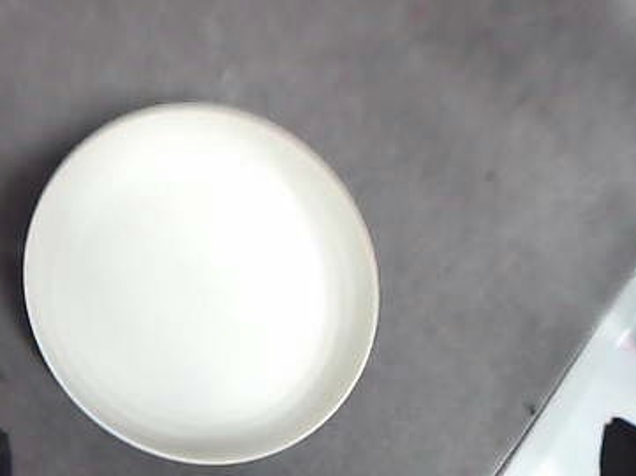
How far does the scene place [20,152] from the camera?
18.14 inches

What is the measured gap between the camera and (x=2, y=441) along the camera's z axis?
12.0 cm

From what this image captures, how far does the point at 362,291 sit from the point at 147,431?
0.15 metres

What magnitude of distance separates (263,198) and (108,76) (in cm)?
12.1

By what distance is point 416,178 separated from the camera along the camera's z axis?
55.5 cm

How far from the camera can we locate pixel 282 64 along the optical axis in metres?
0.54

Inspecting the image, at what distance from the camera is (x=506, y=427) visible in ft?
1.71

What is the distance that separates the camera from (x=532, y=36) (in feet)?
2.07

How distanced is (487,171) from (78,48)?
0.29m

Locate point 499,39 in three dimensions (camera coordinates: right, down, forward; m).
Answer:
(0.139, -0.152, 0.618)

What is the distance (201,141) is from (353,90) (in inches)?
5.09

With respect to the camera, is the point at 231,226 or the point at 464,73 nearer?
the point at 231,226

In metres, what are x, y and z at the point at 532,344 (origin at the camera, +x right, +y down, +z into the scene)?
(0.147, 0.073, 0.548)

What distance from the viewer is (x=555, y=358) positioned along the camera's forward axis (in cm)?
55.1

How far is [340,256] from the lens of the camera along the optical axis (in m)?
0.50

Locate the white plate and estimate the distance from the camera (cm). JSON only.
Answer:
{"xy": [199, 277], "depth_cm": 46.8}
